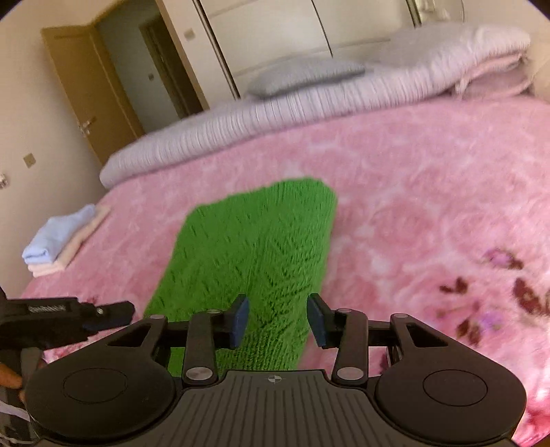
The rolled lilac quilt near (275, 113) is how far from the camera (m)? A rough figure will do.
Approximately 0.74 metres.
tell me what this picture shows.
a black gripper reaches towards a crumpled green item on a pink floral bed, with a rolled pale quilt, pillows and a wooden door behind it.
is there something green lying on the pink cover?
yes, there's a crumpled green cloth-like item on it.
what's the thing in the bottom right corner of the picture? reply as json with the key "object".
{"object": "black gripper finger"}
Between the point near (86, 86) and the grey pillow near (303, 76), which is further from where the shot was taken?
The point near (86, 86), I'd say.
